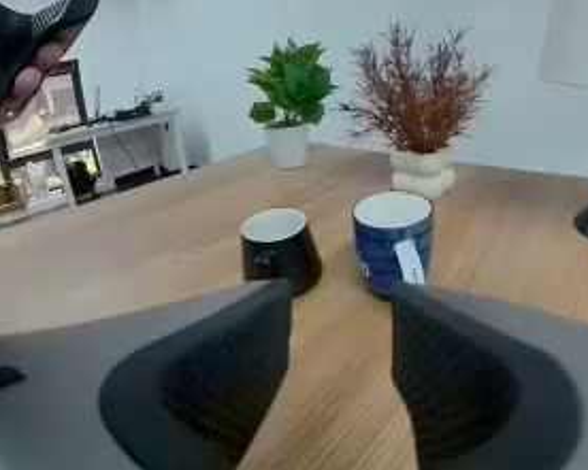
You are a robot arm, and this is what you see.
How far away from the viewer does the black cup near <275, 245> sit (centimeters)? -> The depth is 33.2 centimeters.
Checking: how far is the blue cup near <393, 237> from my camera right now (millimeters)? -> It's 273 millimeters away.
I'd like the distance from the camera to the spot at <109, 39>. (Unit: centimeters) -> I'd estimate 257.0 centimeters.
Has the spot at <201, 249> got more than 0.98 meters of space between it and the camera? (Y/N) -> N.
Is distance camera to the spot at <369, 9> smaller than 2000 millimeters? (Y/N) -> Y.
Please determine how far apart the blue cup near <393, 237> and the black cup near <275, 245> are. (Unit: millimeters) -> It comes to 118 millimeters.
